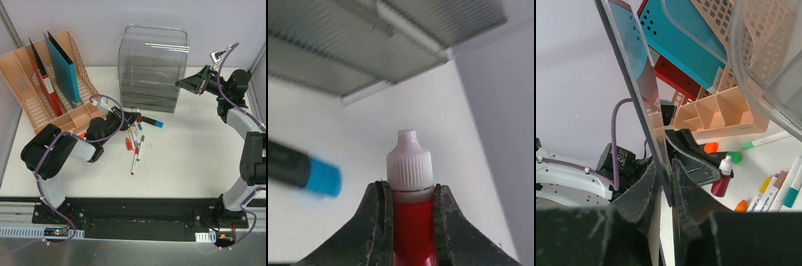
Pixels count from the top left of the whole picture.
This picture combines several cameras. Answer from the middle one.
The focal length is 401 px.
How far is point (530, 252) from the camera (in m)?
0.748
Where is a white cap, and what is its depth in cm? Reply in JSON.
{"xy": [410, 168], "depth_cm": 12.5}
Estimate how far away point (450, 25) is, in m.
0.276
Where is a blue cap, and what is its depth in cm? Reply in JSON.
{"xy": [323, 178], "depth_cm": 27.6}
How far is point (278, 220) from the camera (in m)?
0.248
